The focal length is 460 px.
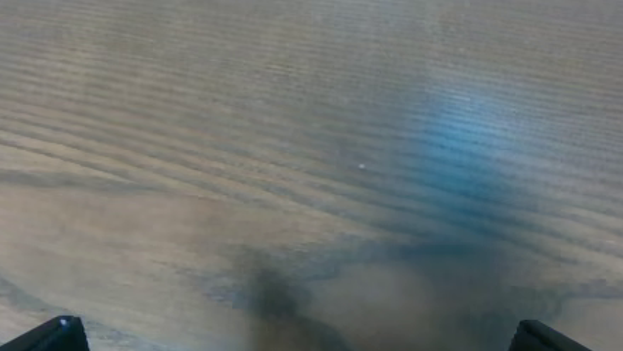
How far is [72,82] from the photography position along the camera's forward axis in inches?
9.83

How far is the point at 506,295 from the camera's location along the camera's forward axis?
19.4 cm

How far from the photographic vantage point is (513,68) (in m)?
0.245

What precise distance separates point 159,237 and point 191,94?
0.080 m

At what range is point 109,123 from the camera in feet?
0.777

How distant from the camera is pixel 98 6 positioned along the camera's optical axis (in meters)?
0.275

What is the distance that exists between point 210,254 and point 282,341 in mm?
50

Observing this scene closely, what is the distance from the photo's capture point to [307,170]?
0.728 feet

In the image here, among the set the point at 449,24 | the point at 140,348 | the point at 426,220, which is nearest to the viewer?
the point at 140,348

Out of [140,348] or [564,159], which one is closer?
[140,348]

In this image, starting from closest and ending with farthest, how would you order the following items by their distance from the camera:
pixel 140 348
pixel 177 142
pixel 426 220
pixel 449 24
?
1. pixel 140 348
2. pixel 426 220
3. pixel 177 142
4. pixel 449 24

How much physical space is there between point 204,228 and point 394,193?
8.9cm

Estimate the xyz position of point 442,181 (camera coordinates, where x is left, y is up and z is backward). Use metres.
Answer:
(-0.061, -0.003, -0.217)

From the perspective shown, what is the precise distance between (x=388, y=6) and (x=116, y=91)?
0.160m

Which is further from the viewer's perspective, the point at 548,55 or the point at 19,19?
the point at 19,19

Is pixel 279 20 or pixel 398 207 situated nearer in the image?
pixel 398 207

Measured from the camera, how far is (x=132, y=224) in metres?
0.212

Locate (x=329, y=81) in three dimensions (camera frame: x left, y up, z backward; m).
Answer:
(-0.009, 0.050, -0.244)

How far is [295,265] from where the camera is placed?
202 millimetres

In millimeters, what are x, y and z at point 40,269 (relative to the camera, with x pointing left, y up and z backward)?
(124, -43, -204)

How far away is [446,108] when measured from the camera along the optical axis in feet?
0.771

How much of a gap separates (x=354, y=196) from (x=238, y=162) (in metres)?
0.059

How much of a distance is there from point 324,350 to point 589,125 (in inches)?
6.57
